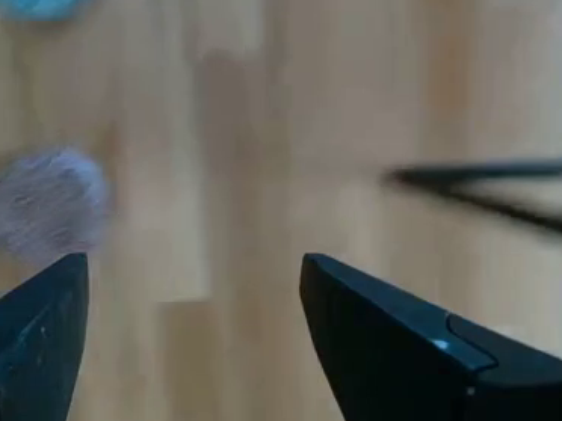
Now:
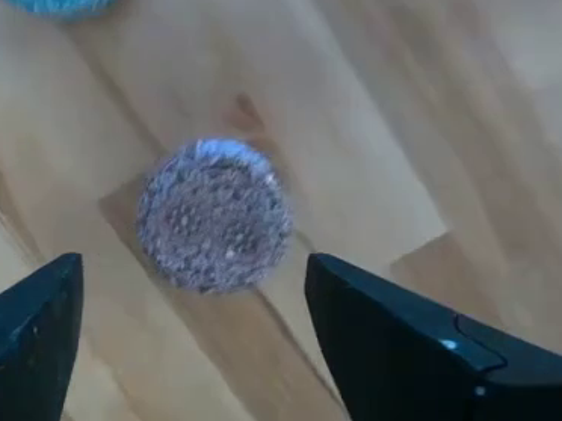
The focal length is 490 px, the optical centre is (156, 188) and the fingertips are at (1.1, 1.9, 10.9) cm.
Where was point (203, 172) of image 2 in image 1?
[55, 170]
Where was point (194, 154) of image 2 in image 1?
[57, 155]
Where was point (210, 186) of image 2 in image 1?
[56, 182]
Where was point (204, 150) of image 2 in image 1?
[66, 155]
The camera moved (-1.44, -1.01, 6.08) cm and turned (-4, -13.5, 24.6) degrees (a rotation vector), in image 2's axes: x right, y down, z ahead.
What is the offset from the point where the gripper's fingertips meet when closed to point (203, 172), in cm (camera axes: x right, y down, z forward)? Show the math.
In image 1: (55, 170)
Lens distortion: small
Without the rotation = (55, 170) rotated by (4, 13.5, -24.6) degrees = (163, 156)
Disparity in x = 163 - 203 = -40 px
Pixels from centre = 163 - 156 = 7 px
Depth = (focal length * move right - pixels from centre * move ahead) / disparity = (490 * (-1.44) - 7 * 6.08) / (-40) = (-705.6 - 42.56) / (-40) = -748.16 / (-40) = 18.7 cm
Right of the camera = (x - centre x) * depth / focal length = (203 - 156) * 18.7 / 490 = 1.8 cm
Down from the camera = (y - centre y) * depth / focal length = (172 - 188) * 18.7 / 490 = -0.6 cm
Offset = (right, down, depth) - fingertips = (1.8, -0.6, 18.7) - (1.1, 1.9, 10.9) = (0.7, -2.5, 7.8) cm
Is that point where the fingertips would close? no
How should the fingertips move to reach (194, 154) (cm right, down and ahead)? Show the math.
In image 1: (57, 155)
Lens distortion: small
Without the rotation = (57, 155) rotated by (4, 13.5, -24.6) degrees = (158, 142)
Disparity in x = 158 - 194 = -36 px
Pixels from centre = 158 - 156 = 2 px
Depth = (focal length * move right - pixels from centre * move ahead) / disparity = (490 * (-1.44) - 2 * 6.08) / (-36) = (-705.6 - 12.16) / (-36) = -717.76 / (-36) = 19.9 cm
Right of the camera = (x - centre x) * depth / focal length = (194 - 156) * 19.9 / 490 = 1.5 cm
Down from the camera = (y - centre y) * depth / focal length = (154 - 188) * 19.9 / 490 = -1.4 cm
Offset = (right, down, depth) - fingertips = (1.5, -1.4, 19.9) - (1.1, 1.9, 10.9) = (0.4, -3.3, 9.0) cm
Is that point where the fingertips would close? no
